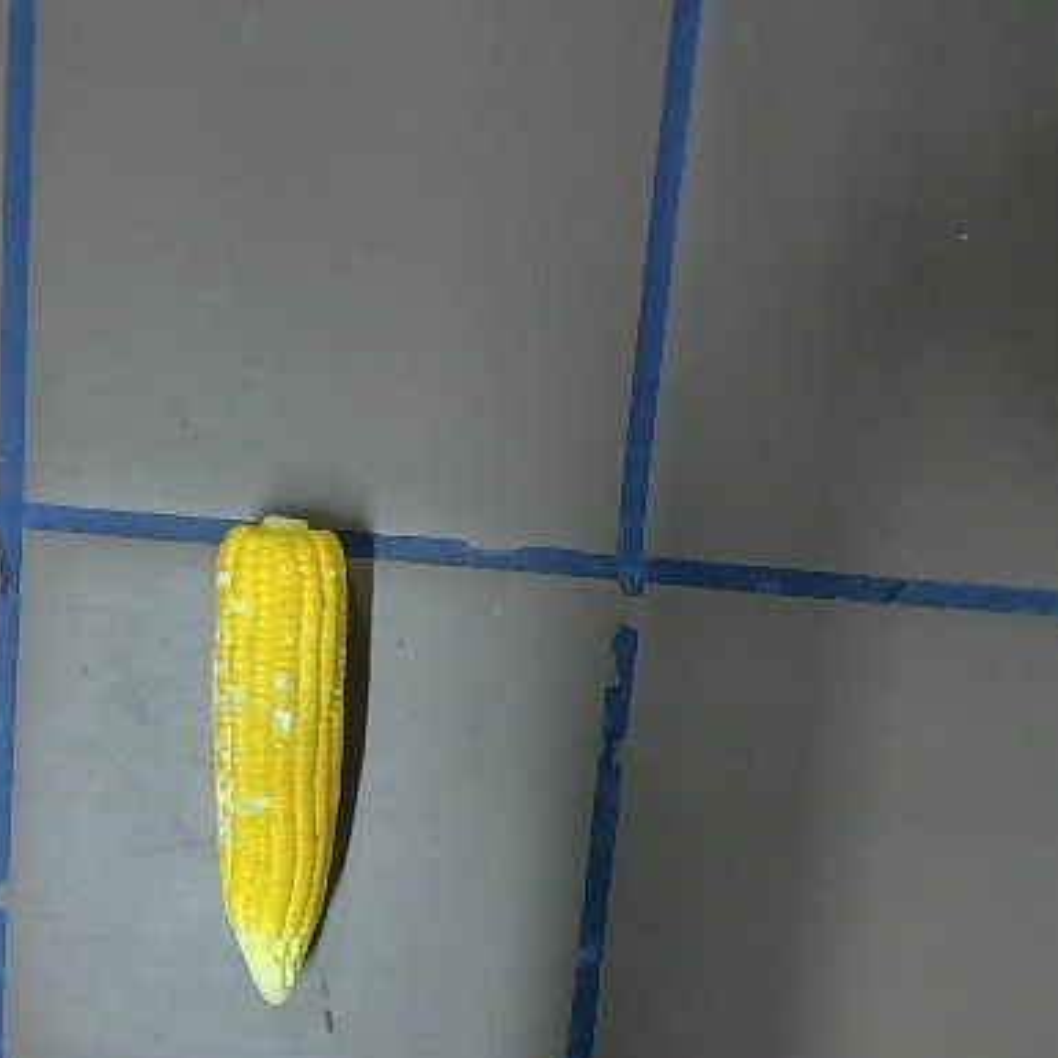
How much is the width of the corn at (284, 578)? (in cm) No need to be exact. about 5 centimetres
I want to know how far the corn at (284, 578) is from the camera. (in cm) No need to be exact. about 46 centimetres
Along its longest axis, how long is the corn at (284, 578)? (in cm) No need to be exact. about 19 centimetres
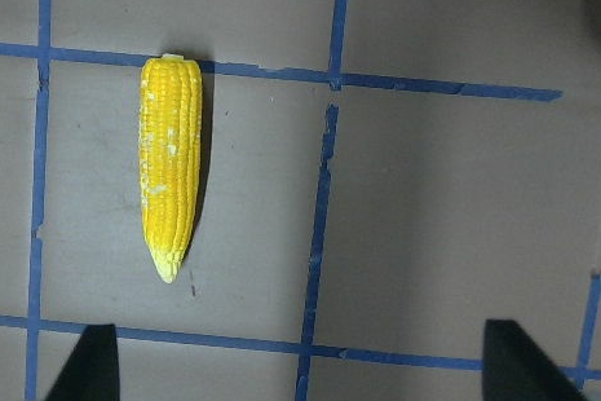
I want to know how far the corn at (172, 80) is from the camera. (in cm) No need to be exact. about 46 centimetres
